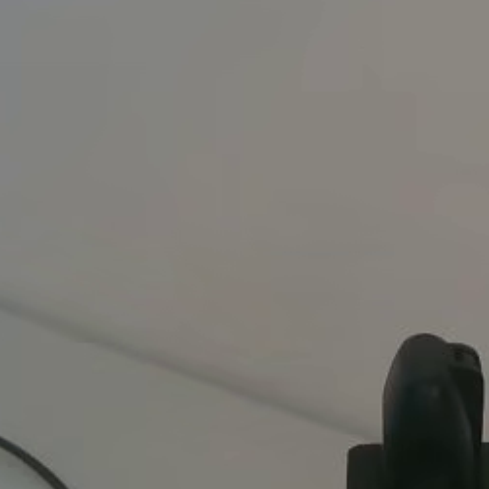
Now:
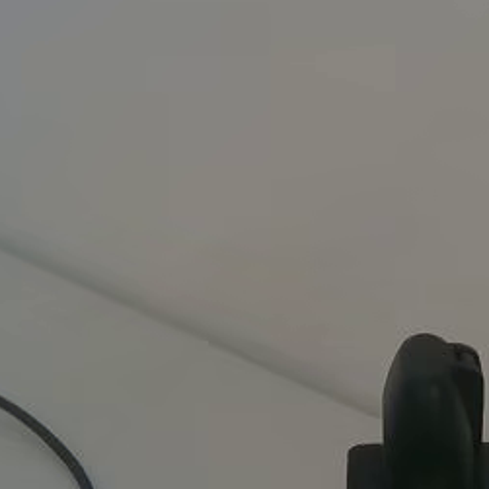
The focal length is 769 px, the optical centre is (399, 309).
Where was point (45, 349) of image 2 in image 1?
[24, 392]
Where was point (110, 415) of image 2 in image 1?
[87, 447]
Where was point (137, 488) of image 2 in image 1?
out of view
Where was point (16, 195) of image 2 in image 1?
out of view
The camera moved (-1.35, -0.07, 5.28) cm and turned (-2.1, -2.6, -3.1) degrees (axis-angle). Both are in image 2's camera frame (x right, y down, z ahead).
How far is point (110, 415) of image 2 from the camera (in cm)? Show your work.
In image 1: (87, 447)
Lens distortion: small
With the camera's turn undone = (87, 447) rotated by (2.1, 2.6, 3.1) degrees = (122, 400)
Parallax in y = 400 − 415 = -15 px
Pixels from centre = 400 − 309 = 91 px
Depth = (focal length × move down − pixels from centre × move ahead) / parallax = (769 × (-0.07) − 91 × 5.28) / (-15) = (-53.83 − 480.48) / (-15) = -534.31 / (-15) = 35.6 cm
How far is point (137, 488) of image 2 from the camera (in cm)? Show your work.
In image 1: out of view, so can't triangulate
Depth by eye ≈ 32.7 cm
